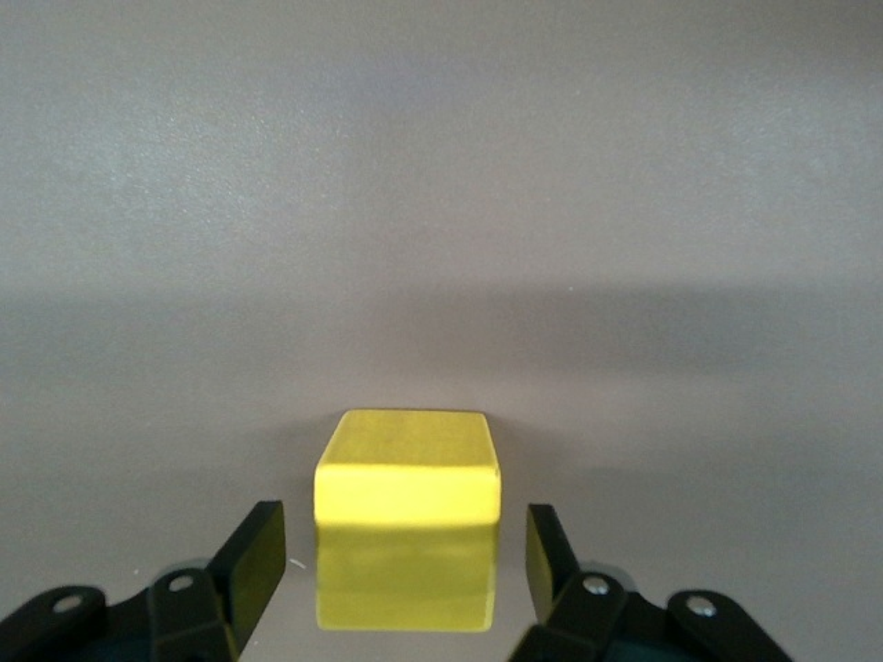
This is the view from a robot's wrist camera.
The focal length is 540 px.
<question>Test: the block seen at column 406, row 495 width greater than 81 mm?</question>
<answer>no</answer>
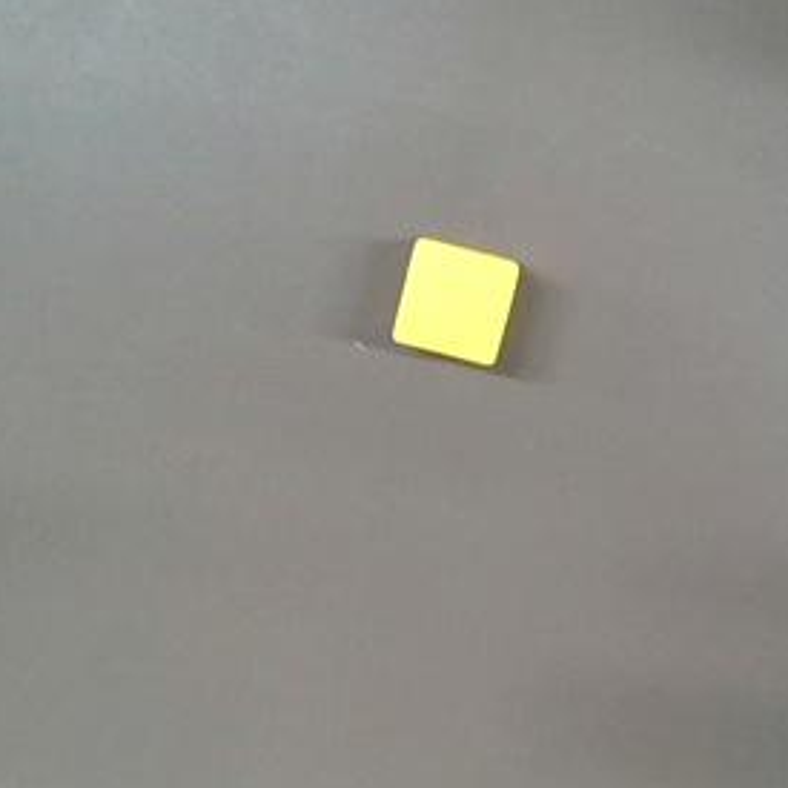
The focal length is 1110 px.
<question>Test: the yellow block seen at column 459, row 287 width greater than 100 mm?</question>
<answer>no</answer>
